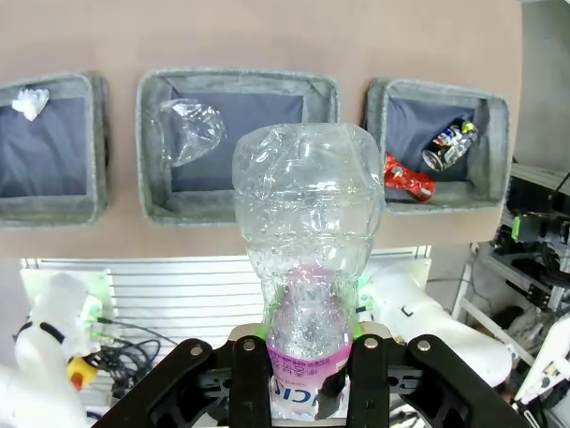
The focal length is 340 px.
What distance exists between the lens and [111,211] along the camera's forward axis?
1.703ft

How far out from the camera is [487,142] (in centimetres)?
57.0

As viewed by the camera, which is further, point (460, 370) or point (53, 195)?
point (53, 195)

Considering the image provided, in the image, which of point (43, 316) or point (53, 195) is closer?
point (53, 195)

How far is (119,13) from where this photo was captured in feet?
1.382

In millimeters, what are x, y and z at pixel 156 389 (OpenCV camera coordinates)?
(-38, 52, 86)

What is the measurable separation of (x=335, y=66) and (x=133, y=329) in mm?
732

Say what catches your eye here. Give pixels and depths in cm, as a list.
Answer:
- bottle (305,268): 11.0 cm

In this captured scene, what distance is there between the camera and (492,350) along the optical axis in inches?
21.19

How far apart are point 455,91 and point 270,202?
54.1 cm

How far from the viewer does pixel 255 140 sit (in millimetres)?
119

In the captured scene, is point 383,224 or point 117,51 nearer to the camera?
point 117,51

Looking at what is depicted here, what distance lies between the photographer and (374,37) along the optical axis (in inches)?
20.48

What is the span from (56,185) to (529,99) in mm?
2468

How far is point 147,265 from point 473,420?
73.5 centimetres

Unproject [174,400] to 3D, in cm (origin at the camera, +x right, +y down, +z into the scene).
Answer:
(-3.4, 5.6, 8.9)

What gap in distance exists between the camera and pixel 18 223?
1.371 feet

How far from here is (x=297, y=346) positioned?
0.339ft
